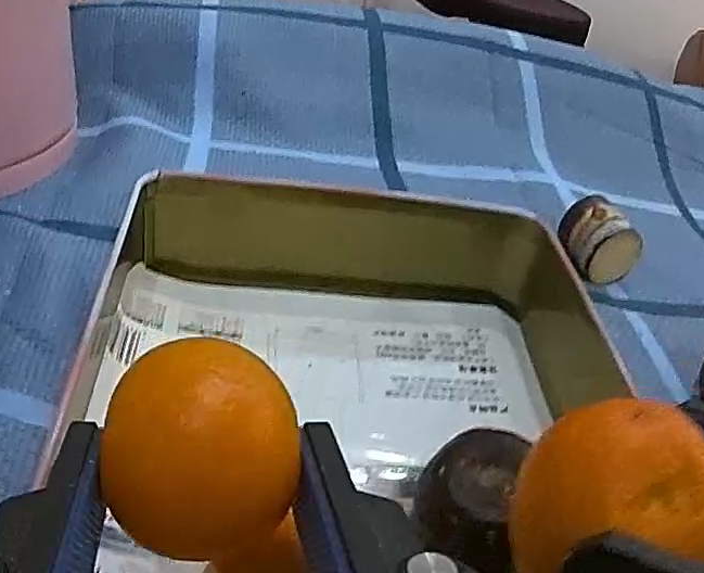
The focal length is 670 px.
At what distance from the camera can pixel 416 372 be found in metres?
0.23

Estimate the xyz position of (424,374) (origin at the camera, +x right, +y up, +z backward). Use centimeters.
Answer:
(2.6, -3.0, -23.1)

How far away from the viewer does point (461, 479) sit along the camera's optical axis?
16.8cm

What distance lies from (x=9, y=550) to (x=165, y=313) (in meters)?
0.16

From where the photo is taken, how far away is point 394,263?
25.3cm

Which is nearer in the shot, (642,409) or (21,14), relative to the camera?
(642,409)

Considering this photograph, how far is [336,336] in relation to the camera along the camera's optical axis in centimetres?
23.9

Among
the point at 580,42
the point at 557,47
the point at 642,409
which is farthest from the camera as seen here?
the point at 580,42

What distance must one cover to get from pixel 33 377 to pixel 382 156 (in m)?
0.24

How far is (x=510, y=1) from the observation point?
2.00 metres

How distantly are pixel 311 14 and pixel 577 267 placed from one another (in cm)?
22.4

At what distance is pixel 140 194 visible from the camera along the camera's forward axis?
0.686ft

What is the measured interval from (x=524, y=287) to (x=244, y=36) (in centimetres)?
23.2

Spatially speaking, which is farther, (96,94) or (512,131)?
(512,131)

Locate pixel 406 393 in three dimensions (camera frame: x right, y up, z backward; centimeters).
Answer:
(1.9, -3.5, -22.2)

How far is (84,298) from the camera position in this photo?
228mm

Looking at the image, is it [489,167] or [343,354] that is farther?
[489,167]

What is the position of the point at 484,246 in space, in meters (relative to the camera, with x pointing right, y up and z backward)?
(0.050, 0.014, -0.248)

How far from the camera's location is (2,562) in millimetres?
71

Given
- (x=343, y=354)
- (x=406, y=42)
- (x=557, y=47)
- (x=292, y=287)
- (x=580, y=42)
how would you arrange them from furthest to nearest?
(x=580, y=42) > (x=557, y=47) > (x=406, y=42) > (x=292, y=287) > (x=343, y=354)

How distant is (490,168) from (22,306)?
0.27 metres

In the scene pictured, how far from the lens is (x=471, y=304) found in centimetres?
26.6

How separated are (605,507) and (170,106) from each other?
330 mm
